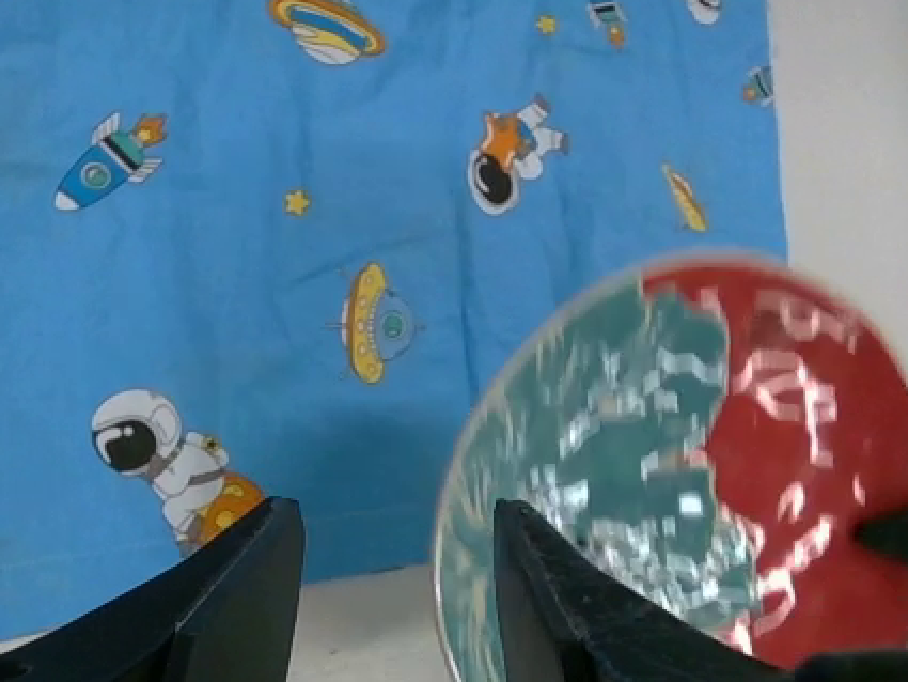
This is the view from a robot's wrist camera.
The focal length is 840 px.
<question>how much to nudge the hand left or right for the plate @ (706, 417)
[centimeters]</question>
<answer>11.2cm right</answer>
<question>Determine the axial distance between the fingertips and the plate. [centimeters]</question>
<answer>roughly 11.8cm</answer>
